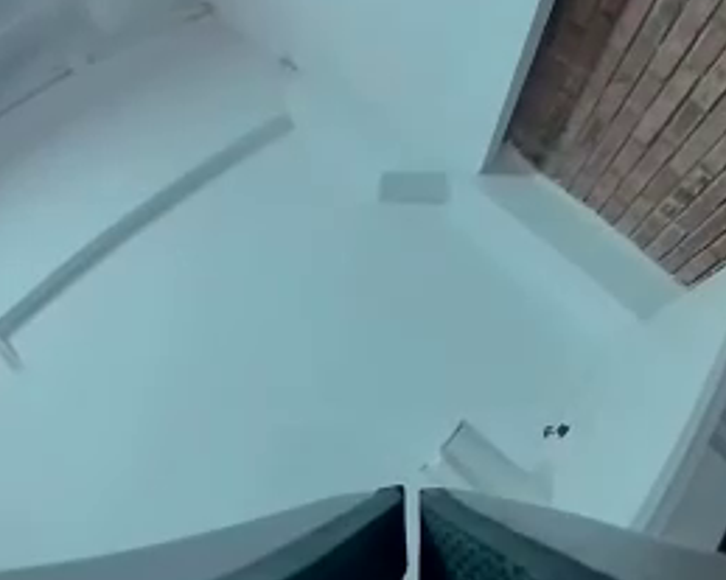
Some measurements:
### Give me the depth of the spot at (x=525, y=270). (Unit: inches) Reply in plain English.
The estimated depth of the spot at (x=525, y=270) from the camera is 47.3 inches.

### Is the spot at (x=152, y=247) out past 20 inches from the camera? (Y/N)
Y

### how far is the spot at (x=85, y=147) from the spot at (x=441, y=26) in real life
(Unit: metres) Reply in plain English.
The spot at (x=85, y=147) lies at a distance from the spot at (x=441, y=26) of about 1.239 metres.

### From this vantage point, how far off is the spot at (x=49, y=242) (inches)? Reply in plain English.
From where the picture was taken, the spot at (x=49, y=242) is about 45.8 inches away.

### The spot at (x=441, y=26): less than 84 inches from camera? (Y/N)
Y

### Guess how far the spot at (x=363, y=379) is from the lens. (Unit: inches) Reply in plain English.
The z-distance from the camera to the spot at (x=363, y=379) is 41.9 inches.

